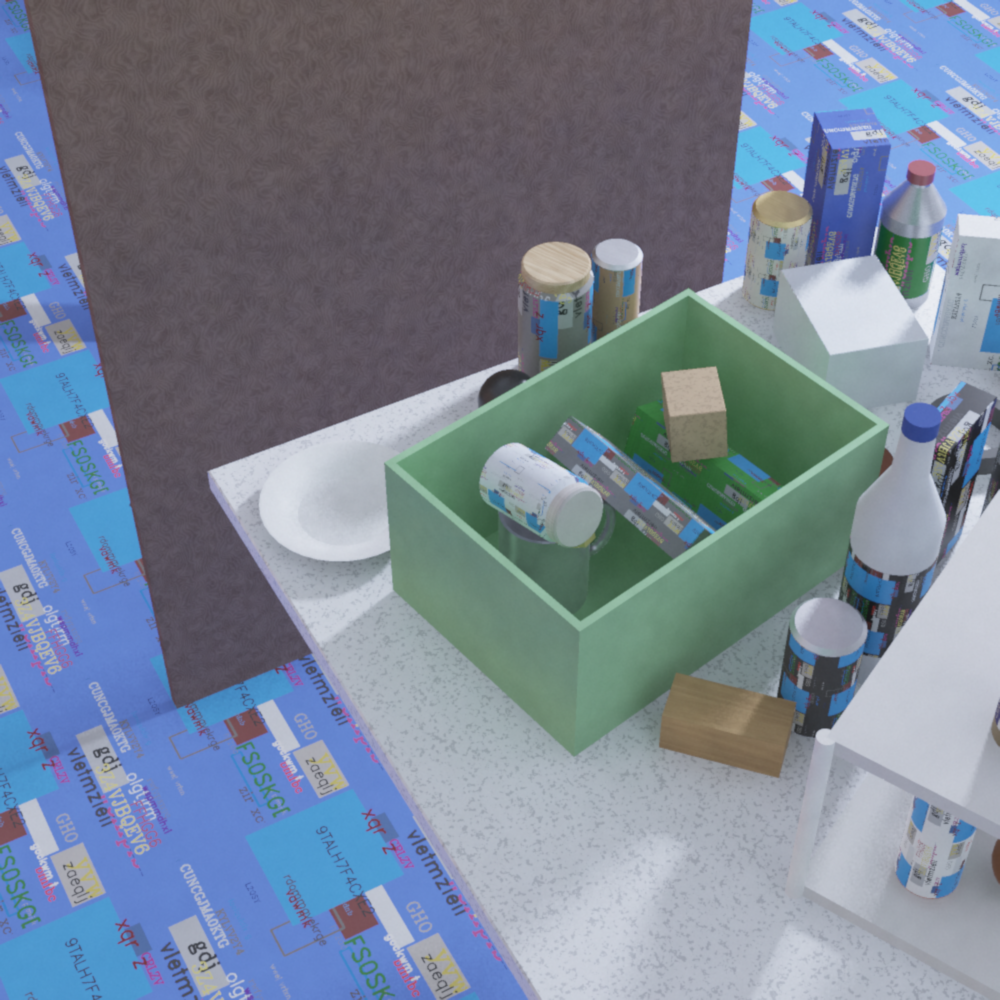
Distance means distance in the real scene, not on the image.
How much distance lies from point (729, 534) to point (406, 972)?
971 millimetres

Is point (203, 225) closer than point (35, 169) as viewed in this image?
Yes

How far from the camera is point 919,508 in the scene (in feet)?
4.91

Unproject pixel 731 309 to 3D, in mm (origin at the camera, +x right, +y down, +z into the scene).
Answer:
(260, -214, 2021)

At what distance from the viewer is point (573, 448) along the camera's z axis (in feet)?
5.47

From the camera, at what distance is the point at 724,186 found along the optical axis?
243.4cm

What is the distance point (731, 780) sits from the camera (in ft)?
5.14

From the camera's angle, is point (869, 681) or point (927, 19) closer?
point (869, 681)

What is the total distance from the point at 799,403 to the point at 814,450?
5.0 cm

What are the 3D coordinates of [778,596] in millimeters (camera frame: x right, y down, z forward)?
(261, 90, 1681)

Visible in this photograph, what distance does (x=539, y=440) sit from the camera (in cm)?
173.5

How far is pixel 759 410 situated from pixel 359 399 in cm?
73.0

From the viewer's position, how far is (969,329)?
191.1 cm

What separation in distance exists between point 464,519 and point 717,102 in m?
0.86

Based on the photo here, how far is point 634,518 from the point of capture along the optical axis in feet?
5.33

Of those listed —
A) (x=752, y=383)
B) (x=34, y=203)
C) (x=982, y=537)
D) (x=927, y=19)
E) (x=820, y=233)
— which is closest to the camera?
(x=982, y=537)

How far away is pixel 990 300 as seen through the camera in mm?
1880
